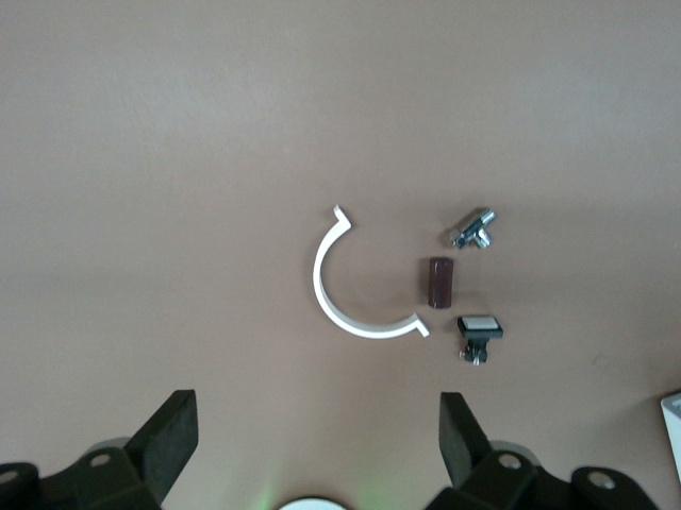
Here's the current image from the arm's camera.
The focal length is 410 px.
For the metal fitting at (474,227), what's the left/right correction for the gripper (inches)? Just the number. Use signs: + is right.
6.6
Does the brown block at (438,281) lie closer than 32in to the tips of the claw? Reply YES or NO.
YES
